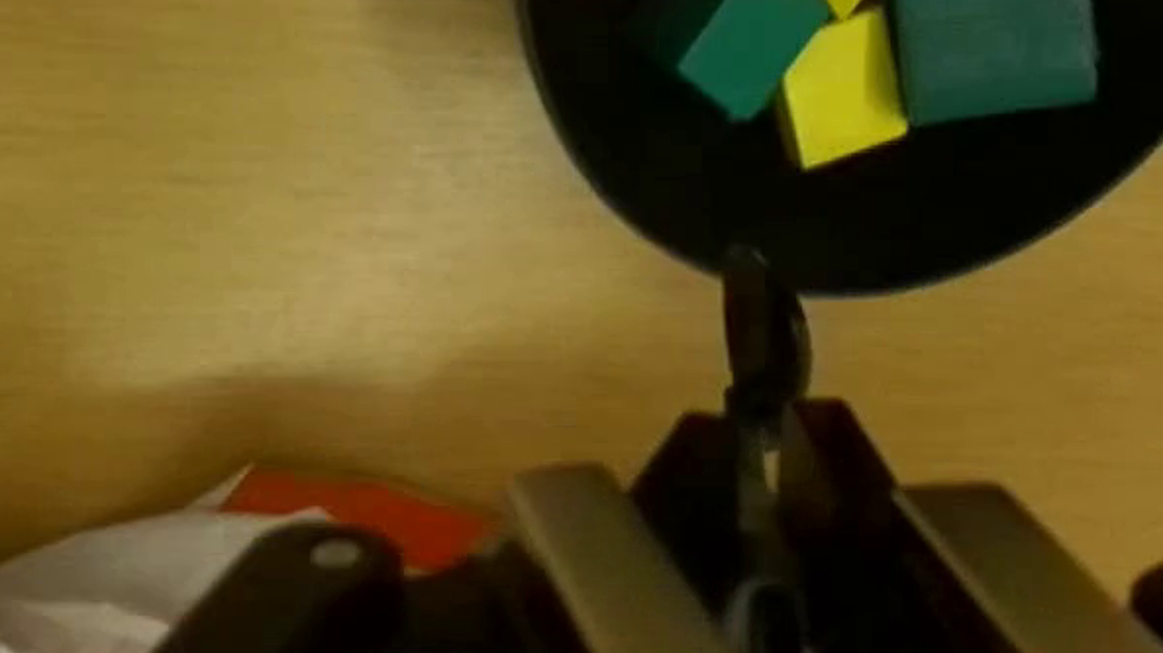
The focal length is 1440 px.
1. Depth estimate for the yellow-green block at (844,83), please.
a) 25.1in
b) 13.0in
b)
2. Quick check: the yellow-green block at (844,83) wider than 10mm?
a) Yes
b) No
a)
